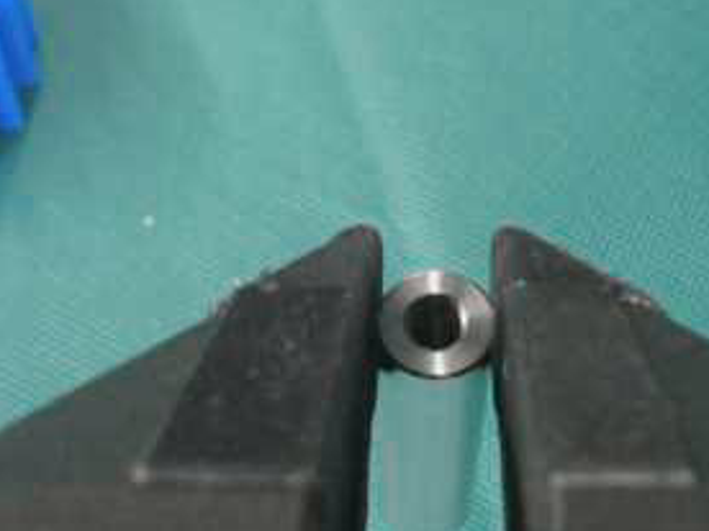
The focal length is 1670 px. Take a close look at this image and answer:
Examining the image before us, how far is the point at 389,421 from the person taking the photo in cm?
15.4

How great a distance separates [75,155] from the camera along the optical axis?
0.295 m

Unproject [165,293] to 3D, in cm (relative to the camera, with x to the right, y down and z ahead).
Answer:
(-3.2, 0.5, 28.2)

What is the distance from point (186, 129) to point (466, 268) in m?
0.057

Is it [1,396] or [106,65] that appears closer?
[1,396]

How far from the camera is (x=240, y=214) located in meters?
0.289

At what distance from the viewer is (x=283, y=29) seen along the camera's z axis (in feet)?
1.011

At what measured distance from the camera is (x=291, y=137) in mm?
297

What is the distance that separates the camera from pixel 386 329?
145mm

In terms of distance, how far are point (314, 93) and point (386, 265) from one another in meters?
0.037

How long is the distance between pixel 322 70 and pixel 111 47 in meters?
0.039

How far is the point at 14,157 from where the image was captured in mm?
295

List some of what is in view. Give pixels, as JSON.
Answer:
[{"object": "shaft", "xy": [440, 427]}]

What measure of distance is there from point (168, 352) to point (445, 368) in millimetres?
31

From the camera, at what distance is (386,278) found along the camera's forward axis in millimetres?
283

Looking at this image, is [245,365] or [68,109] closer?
[245,365]

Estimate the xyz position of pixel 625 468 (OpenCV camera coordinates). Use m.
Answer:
(0.016, 0.012, 0.098)

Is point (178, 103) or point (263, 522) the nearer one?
point (263, 522)
